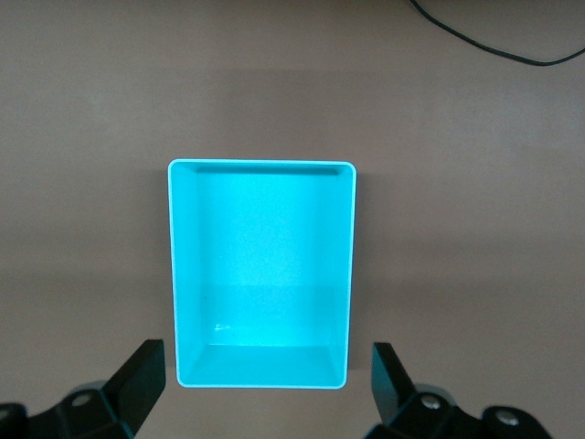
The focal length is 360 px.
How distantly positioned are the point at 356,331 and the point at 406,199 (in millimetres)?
233

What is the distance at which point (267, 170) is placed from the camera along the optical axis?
53.7 cm

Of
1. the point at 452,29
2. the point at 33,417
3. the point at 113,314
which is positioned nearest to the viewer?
the point at 33,417

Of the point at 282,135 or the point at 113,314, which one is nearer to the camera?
the point at 282,135

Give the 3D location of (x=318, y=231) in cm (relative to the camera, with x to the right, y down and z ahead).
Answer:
(3.8, 1.7, 56.4)

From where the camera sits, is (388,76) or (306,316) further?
(306,316)

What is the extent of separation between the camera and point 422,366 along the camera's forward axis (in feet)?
1.978

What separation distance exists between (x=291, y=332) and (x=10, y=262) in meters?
0.473

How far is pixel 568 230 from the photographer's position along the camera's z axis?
570 millimetres

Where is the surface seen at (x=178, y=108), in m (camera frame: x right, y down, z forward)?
(-0.177, -0.171, 0.537)

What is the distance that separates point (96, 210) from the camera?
0.559 metres

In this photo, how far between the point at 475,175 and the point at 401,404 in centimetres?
52.8

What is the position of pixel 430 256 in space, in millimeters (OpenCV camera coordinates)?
(222, 58, 575)

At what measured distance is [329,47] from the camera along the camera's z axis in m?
0.526

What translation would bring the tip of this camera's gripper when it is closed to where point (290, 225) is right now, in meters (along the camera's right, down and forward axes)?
(0.004, -0.053, 0.399)

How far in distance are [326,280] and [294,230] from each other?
9.7 cm

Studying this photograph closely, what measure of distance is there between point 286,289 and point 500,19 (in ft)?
1.720

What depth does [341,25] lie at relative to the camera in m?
0.521

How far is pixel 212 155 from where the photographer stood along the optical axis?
549 mm

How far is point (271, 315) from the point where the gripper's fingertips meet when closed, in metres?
0.432

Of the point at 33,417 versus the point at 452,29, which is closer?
the point at 33,417

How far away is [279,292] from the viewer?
0.579 metres

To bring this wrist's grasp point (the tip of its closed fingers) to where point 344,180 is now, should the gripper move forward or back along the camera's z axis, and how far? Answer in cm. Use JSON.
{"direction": "forward", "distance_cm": 34.0}

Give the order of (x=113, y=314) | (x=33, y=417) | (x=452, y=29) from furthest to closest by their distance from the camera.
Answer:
1. (x=113, y=314)
2. (x=452, y=29)
3. (x=33, y=417)

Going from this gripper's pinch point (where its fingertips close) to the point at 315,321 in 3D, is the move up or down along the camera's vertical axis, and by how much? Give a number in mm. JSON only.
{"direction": "down", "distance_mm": 107}

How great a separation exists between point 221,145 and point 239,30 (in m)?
0.171

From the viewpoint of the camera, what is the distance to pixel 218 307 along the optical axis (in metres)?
0.582
